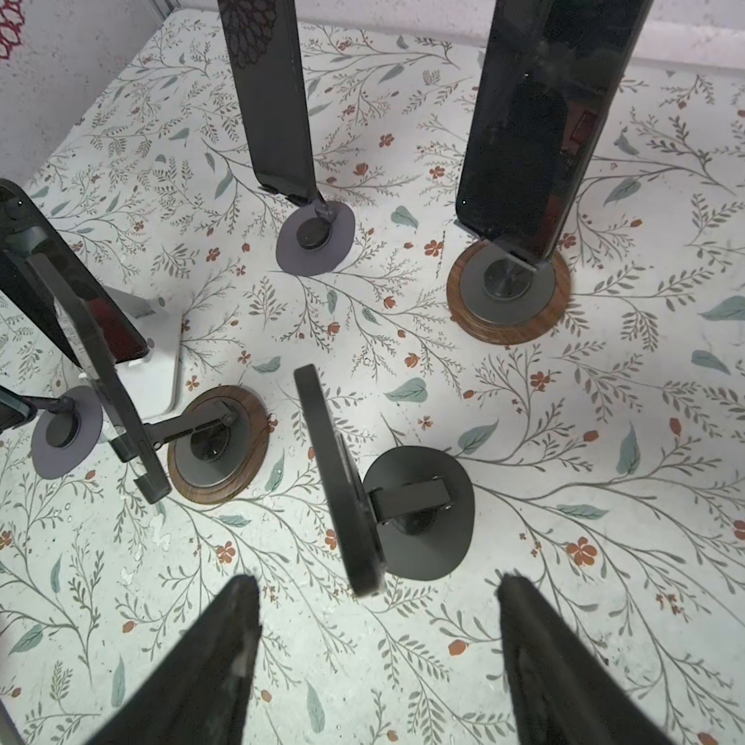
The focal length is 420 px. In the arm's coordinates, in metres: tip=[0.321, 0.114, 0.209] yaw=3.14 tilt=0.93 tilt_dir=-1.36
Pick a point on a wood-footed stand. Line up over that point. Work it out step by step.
Wood-footed stand: pixel (497, 334)
Going straight down, the gripper lands at: (459, 577)
Offset right in the picture ~ 0.043 m
Offset up in the picture ~ 0.153 m
Picture right, in the arm's axes = (cos(yaw), sin(yaw)) = (cos(3.14), sin(3.14)) = (-1.000, 0.002)
Picture up, in the arm's axes = (-sin(yaw), cos(yaw)) = (-0.002, -1.000)
Move = offset right * picture right + offset up * picture up = 0.043 * (-1.000, 0.002) + 0.153 * (-0.002, -1.000) = (-0.043, -0.153) m
Goal = tip + move = (0.321, 0.114) + (-0.043, -0.153) = (0.278, -0.039) m
Length of the move = sqrt((-0.043)**2 + (-0.153)**2) = 0.159 m
Lined up before the move (within 0.02 m)? 0.159 >= 0.02, so no
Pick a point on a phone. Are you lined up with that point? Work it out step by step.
Phone: pixel (559, 45)
Going straight down, the gripper lands at: (459, 577)
Offset right in the picture ~ 0.080 m
Offset up in the picture ~ 0.211 m
Picture right, in the arm's axes = (cos(yaw), sin(yaw)) = (cos(3.14), sin(3.14)) = (-1.000, 0.002)
Picture up, in the arm's axes = (-sin(yaw), cos(yaw)) = (-0.002, -1.000)
Move = offset right * picture right + offset up * picture up = 0.080 * (-1.000, 0.002) + 0.211 * (-0.002, -1.000) = (-0.080, -0.211) m
Goal = tip + move = (0.321, 0.114) + (-0.080, -0.211) = (0.241, -0.097) m
Length of the move = sqrt((-0.080)**2 + (-0.211)**2) = 0.226 m
Lined up (within 0.02 m)? 0.226 >= 0.02, so no
